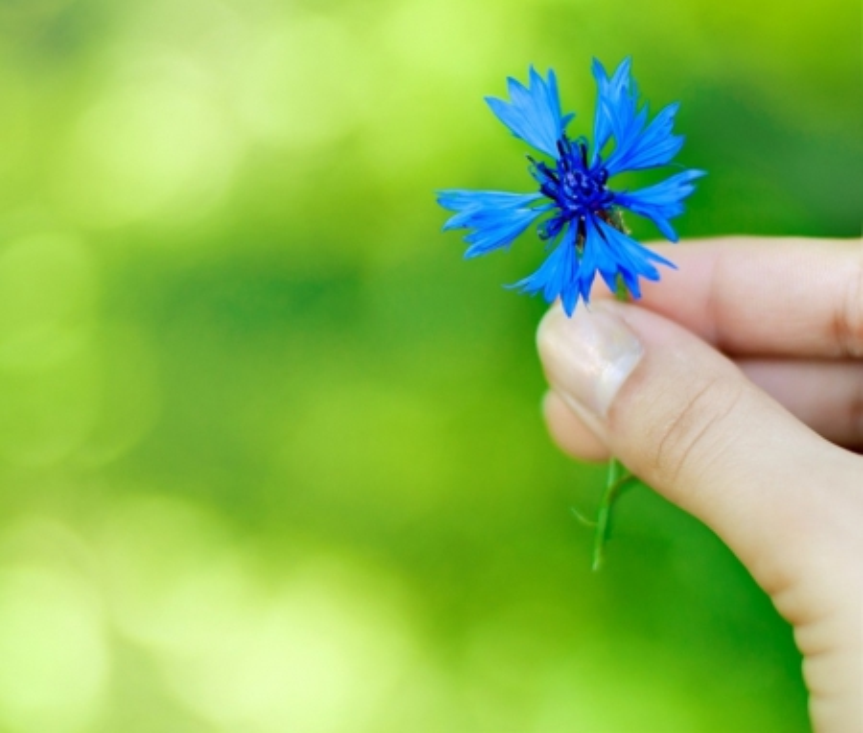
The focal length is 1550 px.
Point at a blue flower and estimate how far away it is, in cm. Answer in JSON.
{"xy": [580, 189], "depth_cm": 21.3}
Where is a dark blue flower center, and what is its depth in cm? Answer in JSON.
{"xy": [572, 189], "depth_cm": 21.3}
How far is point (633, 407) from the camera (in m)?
0.21
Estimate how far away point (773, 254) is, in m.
0.25
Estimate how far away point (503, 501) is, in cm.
31.1
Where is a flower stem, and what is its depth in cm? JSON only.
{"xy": [612, 478], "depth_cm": 22.7}
